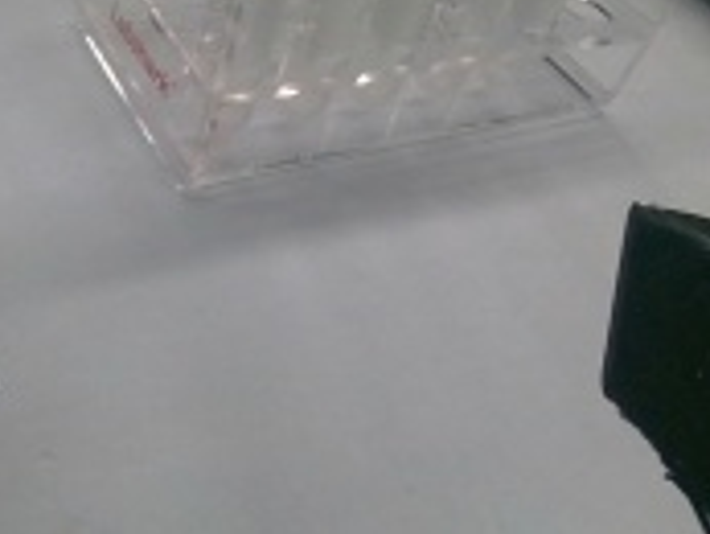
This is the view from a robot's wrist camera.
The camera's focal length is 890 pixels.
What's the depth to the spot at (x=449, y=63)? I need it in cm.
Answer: around 24.5 cm
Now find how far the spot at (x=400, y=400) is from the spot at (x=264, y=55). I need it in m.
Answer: around 0.084 m
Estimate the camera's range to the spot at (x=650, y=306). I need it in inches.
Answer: around 3.9 in
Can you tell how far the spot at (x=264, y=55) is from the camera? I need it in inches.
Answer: around 8.0 in
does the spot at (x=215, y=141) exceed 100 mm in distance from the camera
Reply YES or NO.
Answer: YES
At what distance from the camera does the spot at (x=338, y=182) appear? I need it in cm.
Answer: around 24.3 cm
